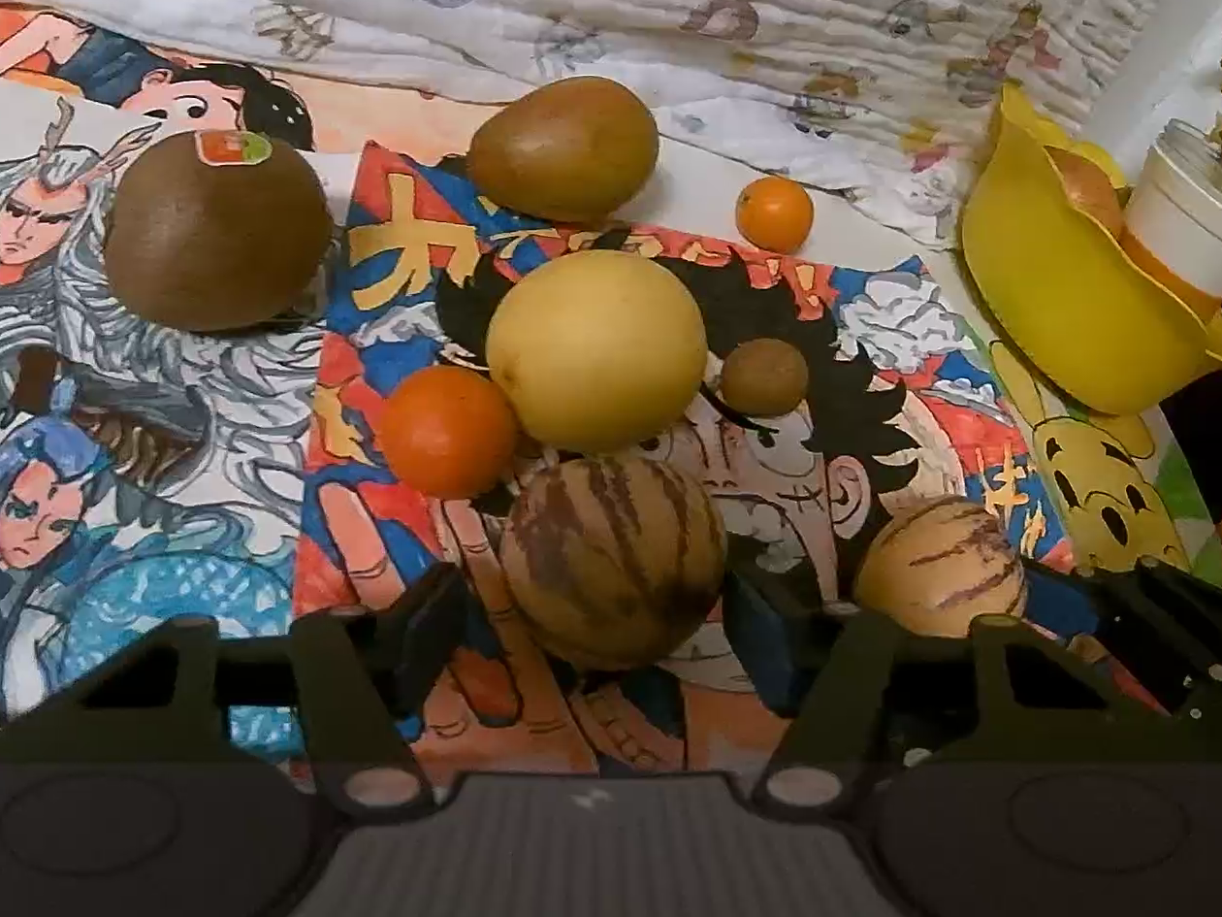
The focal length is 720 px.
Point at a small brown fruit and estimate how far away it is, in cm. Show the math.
Pixel: (764, 376)
Edge pixels: (764, 338), (764, 418)
Span in pixels = 418 - 338 = 80 px
True span ≈ 2.6 cm
Depth = focal length · true span / span in pixels = 720 · 2.6 / 80 = 23.4 cm
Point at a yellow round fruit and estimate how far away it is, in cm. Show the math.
Pixel: (597, 352)
Edge pixels: (512, 405), (691, 294)
Span in pixels = √((691 - 512)² + (405 - 294)²) = 211 px
True span ≈ 5.5 cm
Depth = focal length · true span / span in pixels = 720 · 5.5 / 211 = 18.8 cm
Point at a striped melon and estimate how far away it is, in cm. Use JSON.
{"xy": [612, 561], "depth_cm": 14.2}
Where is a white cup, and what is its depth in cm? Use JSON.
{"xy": [1199, 212], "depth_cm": 24.9}
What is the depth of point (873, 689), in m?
0.078
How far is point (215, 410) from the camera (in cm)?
16.9
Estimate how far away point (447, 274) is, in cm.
22.8
